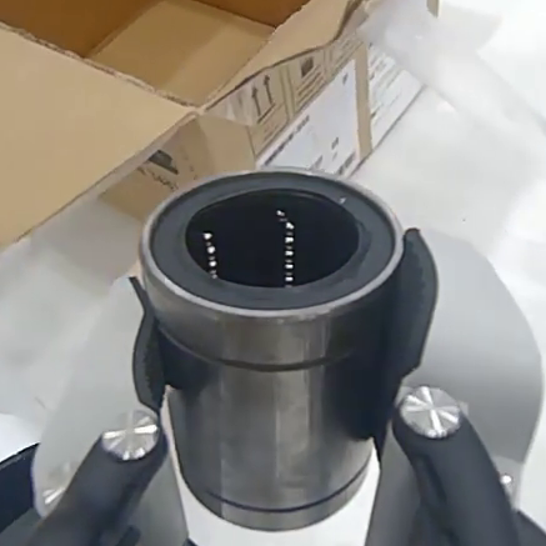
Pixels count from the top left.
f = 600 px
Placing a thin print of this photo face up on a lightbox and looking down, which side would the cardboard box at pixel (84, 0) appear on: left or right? left
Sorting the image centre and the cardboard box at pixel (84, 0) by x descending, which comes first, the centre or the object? the centre
